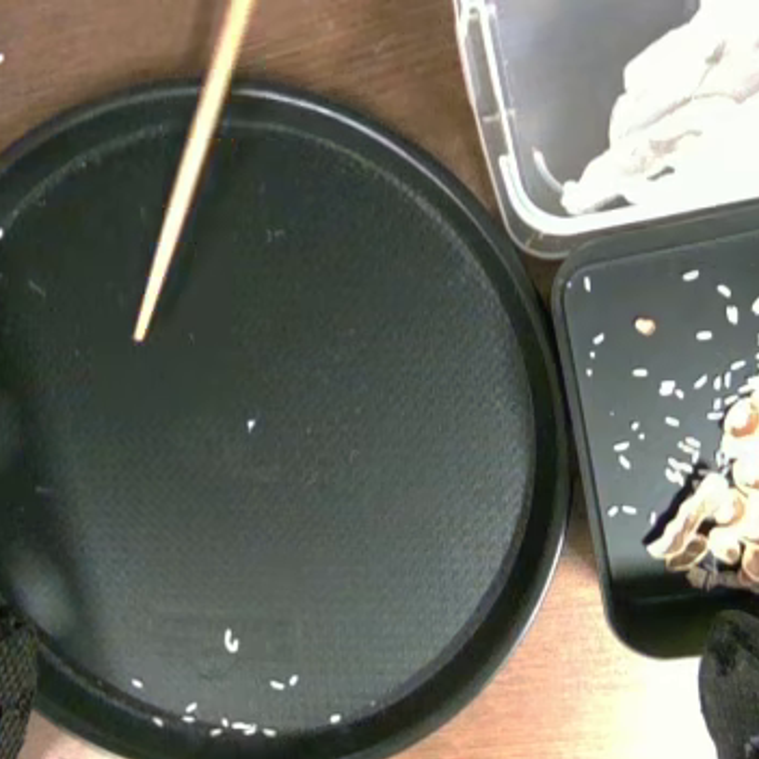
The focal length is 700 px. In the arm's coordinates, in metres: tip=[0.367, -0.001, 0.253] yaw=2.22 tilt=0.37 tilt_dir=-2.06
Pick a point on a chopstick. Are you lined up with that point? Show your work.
Chopstick: at (197, 161)
Where the gripper would land: (448, 409)
Error right in the image ≈ -0.128 m
Error up in the image ≈ 0.124 m
Image right, in the arm's axes = (cos(yaw), sin(yaw)) = (cos(2.22), sin(2.22)) = (-0.605, 0.797)
Image up, in the arm's axes = (-sin(yaw), cos(yaw)) = (-0.797, -0.605)
Move = error right × image right + error up × image up = -0.128 × (-0.605, 0.797) + 0.124 × (-0.797, -0.605) = (-0.021, -0.177) m
Target = tip + move = (0.367, -0.001) + (-0.021, -0.177) = (0.346, -0.178) m
Length of the move = √((-0.021)² + (-0.177)²) = 0.178 m
Lined up (within 0.02 m)? 0.178 ≥ 0.02, so no
